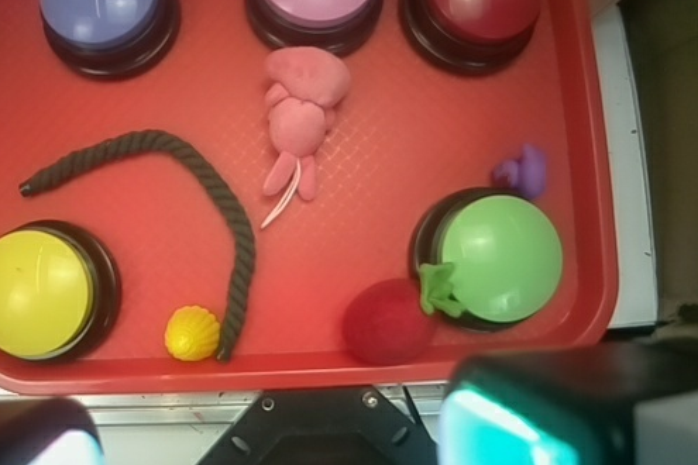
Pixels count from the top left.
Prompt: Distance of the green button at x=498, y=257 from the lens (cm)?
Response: 24.9 cm

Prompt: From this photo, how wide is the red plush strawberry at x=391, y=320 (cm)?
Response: 5.0 cm

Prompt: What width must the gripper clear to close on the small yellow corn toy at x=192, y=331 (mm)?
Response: 31 mm

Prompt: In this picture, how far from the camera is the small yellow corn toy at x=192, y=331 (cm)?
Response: 25.5 cm

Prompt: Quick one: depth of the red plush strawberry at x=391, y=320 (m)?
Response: 0.240 m

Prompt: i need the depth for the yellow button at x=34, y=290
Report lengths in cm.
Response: 24.4 cm

